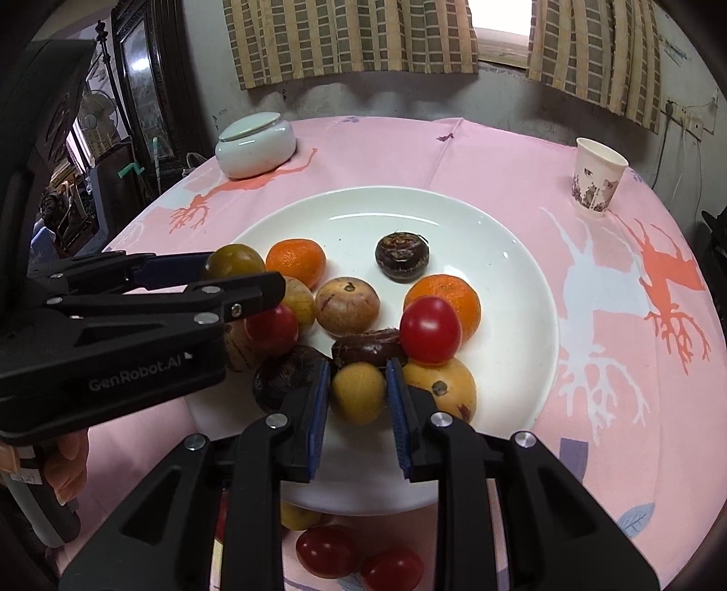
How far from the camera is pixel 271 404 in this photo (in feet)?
0.45

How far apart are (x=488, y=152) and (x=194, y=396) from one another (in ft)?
1.46

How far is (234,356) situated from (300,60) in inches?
43.08

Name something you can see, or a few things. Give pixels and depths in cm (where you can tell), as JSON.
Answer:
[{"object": "small yellow fruit", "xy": [357, 390], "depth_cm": 11.0}, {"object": "dark water chestnut", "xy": [286, 374]}, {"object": "cherry tomato", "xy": [430, 329], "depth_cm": 11.9}]

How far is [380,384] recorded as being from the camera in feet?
0.38

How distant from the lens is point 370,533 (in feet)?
0.36

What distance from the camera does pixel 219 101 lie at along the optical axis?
100.8cm

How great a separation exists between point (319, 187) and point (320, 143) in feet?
0.54

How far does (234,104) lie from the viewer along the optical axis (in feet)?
3.31

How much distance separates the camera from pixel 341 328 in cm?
16.0

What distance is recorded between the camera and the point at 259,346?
0.466ft

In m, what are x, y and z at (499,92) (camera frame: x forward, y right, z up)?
(0.634, 0.449, 0.660)

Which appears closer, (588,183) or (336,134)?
(588,183)

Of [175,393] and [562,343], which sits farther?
[562,343]

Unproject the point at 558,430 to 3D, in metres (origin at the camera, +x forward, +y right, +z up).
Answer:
(0.125, 0.122, -0.082)

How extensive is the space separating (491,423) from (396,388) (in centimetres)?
7.2

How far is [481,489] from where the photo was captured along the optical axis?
0.05 meters
